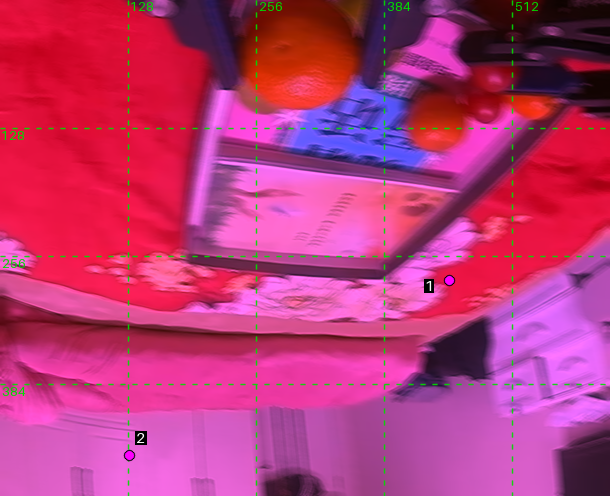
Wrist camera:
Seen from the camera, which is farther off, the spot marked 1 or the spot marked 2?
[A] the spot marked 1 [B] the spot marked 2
[B]
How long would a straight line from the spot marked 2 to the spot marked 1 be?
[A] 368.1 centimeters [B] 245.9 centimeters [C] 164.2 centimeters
[B]
